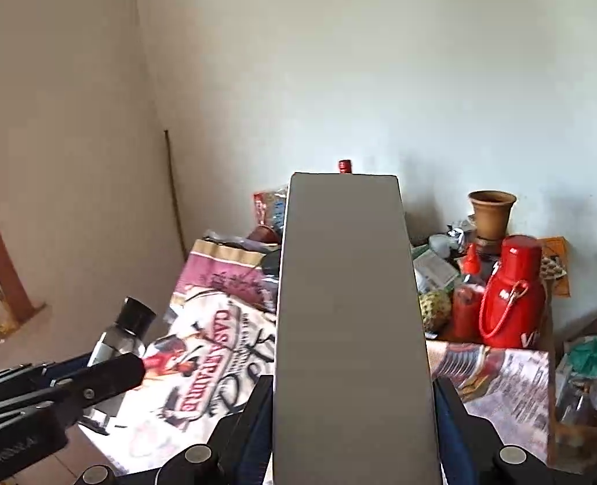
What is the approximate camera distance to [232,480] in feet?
0.214

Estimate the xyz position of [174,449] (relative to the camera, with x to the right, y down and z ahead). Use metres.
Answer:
(-0.208, 0.312, 0.471)

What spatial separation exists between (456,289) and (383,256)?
0.506 meters

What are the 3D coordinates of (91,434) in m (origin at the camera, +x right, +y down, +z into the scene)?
(-0.415, 0.339, 0.531)

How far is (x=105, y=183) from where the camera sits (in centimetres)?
102.8

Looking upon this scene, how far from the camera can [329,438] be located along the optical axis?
0.088 meters

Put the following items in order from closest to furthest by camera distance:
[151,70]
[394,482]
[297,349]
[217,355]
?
[394,482] < [297,349] < [217,355] < [151,70]

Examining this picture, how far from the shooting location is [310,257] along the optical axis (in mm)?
127

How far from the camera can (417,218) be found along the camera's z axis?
85.3cm

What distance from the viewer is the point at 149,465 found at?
0.448 metres

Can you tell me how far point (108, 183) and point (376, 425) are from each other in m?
1.172

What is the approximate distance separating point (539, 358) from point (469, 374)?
0.383 feet

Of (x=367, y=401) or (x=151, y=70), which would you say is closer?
(x=367, y=401)

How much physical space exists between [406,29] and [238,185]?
0.671 meters

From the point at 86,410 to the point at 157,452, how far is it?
44.8 centimetres

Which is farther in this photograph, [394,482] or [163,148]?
[163,148]

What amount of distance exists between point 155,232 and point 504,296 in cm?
111.0

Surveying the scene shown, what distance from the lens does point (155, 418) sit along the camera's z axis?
0.542 meters

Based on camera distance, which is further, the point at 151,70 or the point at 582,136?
the point at 151,70

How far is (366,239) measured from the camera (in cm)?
13.0

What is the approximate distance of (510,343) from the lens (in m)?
0.458

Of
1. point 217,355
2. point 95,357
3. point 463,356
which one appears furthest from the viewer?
point 217,355

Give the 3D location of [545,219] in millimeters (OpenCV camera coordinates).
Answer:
(553, -74, 675)
